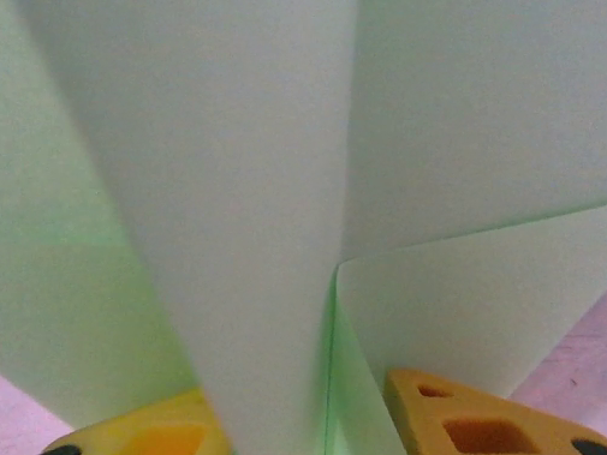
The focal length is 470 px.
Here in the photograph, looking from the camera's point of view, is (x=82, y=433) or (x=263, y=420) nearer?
(x=82, y=433)

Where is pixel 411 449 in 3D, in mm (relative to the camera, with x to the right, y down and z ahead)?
(15, 32, 67)

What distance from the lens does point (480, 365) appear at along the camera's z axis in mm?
89

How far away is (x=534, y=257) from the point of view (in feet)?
0.265

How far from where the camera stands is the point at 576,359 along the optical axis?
8.2cm

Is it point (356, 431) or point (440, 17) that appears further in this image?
point (356, 431)

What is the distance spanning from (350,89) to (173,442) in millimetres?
63

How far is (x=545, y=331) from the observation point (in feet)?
0.273

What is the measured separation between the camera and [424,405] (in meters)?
0.074

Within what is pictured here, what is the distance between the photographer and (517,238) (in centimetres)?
8.1

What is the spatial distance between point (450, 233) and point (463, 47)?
0.104 ft

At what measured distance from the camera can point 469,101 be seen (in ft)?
0.246

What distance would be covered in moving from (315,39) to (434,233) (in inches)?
1.56

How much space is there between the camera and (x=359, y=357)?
8.9 centimetres

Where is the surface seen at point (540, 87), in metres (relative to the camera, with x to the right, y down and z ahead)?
(0.037, -0.022, 0.071)

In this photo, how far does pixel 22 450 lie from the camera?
13.6cm

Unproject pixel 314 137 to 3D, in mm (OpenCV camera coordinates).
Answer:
(2, -16, 83)
